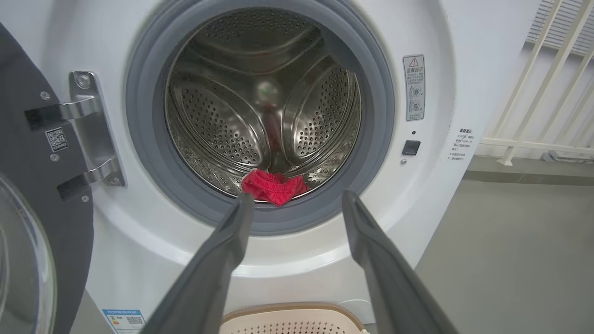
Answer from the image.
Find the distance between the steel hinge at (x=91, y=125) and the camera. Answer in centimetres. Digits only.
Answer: 24.9
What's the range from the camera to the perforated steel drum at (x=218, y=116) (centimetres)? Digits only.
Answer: 63.4
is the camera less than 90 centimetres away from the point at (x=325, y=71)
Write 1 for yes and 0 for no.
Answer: 1
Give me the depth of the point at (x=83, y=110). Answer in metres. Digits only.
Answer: 0.231
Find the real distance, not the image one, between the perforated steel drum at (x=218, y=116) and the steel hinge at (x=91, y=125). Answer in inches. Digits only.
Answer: 15.9
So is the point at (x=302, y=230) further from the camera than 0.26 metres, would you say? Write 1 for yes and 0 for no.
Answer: 1
